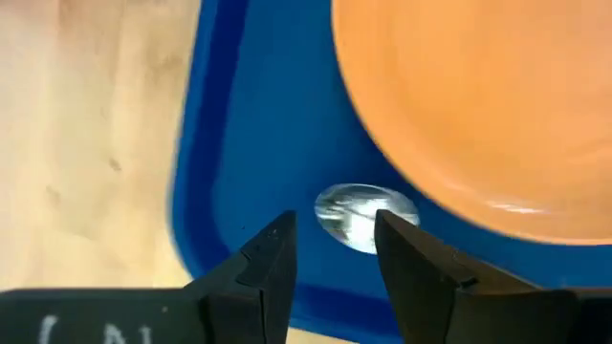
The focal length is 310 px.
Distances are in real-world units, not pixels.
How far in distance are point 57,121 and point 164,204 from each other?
3.98 inches

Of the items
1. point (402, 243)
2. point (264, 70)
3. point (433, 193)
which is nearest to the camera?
point (402, 243)

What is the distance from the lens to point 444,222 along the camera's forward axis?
20.5 cm

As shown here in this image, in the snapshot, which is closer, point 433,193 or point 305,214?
point 433,193

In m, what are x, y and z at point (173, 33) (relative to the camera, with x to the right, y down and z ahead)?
(-0.095, -0.099, 0.215)

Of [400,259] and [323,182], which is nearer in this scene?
[400,259]

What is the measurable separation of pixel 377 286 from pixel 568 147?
14.6 centimetres

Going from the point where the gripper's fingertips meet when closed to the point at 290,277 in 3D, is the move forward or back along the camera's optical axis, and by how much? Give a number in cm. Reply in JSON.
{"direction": "back", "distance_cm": 2.4}

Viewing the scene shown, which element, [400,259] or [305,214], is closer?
[400,259]

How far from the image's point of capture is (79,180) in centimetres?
22.6

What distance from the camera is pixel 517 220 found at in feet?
0.58

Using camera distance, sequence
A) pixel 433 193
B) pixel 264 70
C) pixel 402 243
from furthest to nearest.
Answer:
pixel 264 70 → pixel 433 193 → pixel 402 243

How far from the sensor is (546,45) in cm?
19.1

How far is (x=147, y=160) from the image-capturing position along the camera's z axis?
0.22 metres

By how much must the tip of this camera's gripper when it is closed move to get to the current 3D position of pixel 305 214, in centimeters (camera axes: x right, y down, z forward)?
(-1.2, 0.8, 10.4)

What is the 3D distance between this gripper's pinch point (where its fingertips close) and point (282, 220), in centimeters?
2.3

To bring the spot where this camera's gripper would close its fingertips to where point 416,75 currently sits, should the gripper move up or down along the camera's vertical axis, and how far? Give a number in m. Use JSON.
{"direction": "up", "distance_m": 0.080}

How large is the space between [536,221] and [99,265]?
0.966 feet

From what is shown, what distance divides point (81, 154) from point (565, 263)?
1.130 feet

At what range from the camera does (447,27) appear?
7.51 inches

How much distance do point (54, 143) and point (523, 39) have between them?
1.084 ft

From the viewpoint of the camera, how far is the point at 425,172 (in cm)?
17.8

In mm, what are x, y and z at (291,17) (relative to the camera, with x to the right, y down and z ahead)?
(-12, -106, 207)

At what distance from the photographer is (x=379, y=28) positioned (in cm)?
18.1

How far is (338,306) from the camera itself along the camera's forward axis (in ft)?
0.69

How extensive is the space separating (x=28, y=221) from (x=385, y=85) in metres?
0.28

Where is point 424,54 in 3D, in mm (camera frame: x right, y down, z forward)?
(71, -73, 188)
